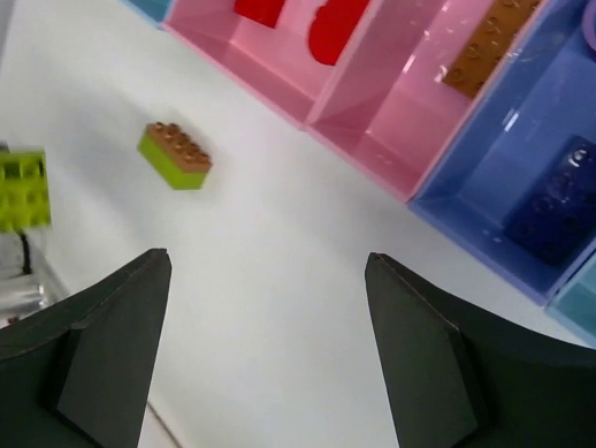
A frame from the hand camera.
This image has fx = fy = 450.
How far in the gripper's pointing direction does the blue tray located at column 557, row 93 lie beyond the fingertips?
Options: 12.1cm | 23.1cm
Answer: 12.1cm
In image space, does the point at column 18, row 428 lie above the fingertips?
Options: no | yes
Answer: no
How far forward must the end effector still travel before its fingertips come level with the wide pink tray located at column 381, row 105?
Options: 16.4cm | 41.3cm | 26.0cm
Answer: 16.4cm
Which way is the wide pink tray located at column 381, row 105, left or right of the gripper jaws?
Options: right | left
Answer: right
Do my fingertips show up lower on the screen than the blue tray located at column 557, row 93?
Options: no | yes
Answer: yes
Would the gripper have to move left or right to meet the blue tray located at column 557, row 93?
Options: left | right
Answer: right
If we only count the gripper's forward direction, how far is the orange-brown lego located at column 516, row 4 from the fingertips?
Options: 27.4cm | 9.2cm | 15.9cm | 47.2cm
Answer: 15.9cm
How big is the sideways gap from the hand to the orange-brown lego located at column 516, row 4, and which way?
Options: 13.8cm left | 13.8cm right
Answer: 13.8cm right
